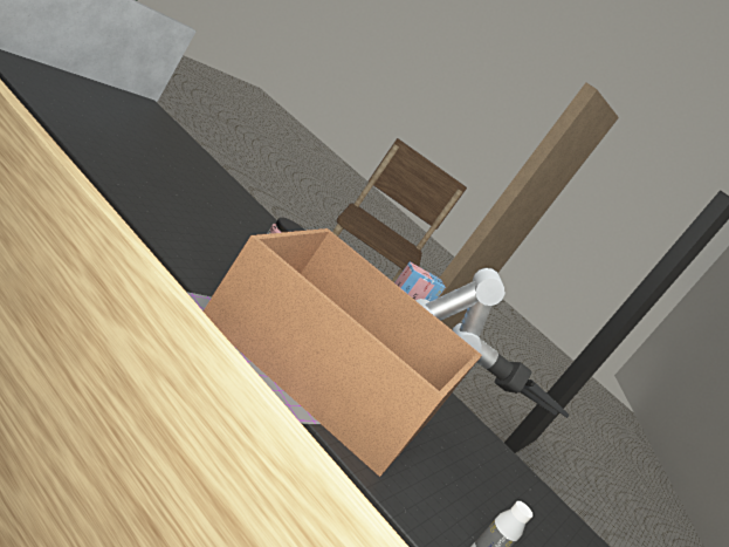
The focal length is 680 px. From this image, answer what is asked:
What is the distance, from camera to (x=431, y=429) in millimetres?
1312

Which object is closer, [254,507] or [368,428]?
[254,507]

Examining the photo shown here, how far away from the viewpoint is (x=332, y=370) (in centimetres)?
108.1

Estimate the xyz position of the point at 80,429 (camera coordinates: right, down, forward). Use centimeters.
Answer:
(-32.5, 17.8, 79.4)

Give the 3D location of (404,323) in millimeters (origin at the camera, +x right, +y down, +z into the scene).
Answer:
(79, 99, 1338)

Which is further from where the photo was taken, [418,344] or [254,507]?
[418,344]

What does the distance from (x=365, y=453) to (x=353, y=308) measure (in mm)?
367

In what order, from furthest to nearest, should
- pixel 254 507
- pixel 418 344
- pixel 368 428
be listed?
pixel 418 344 > pixel 368 428 > pixel 254 507

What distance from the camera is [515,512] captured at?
1006 mm

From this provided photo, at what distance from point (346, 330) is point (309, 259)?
0.36 metres

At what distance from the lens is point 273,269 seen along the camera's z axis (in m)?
1.10

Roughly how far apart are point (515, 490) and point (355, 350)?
1.613 feet

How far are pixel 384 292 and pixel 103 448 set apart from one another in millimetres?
680

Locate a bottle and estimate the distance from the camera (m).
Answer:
(503, 531), 1.006 m

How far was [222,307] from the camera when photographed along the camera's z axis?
1.14 metres

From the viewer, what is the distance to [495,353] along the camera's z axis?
1.40m

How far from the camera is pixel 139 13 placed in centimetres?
183.1

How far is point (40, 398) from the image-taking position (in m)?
0.83
